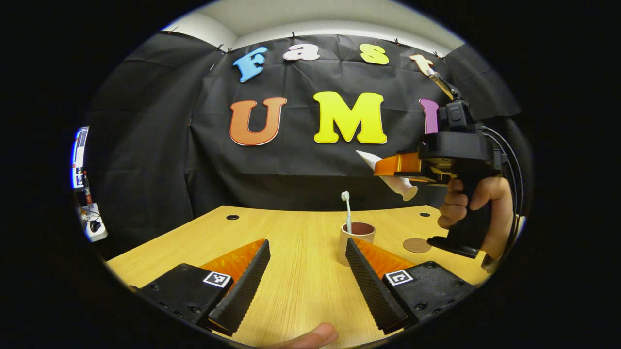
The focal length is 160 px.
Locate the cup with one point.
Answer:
(345, 249)

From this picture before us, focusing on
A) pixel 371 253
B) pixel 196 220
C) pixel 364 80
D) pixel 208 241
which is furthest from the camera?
pixel 364 80

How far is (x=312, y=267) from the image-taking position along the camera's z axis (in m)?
0.265

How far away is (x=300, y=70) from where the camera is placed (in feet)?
2.140

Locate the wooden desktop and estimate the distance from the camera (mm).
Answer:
[301, 242], 374 mm

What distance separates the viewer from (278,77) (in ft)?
2.167

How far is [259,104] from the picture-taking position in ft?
2.177

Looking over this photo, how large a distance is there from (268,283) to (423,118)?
94.9 centimetres

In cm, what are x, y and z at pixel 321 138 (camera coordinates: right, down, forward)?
(6.1, -19.9, 66.2)

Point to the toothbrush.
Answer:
(347, 212)

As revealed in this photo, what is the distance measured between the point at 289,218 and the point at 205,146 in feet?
1.858

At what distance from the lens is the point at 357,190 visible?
668mm

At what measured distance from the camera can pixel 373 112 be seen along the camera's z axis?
0.631m

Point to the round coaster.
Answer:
(416, 245)

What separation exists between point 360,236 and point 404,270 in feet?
0.659

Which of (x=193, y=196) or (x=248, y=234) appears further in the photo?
(x=193, y=196)

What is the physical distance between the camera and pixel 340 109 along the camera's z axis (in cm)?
64.7

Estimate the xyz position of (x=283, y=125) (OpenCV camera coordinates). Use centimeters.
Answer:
(-11.5, -27.5, 66.8)

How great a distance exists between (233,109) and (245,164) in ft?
1.105

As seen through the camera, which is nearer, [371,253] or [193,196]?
[371,253]

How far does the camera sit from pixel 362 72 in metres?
0.620
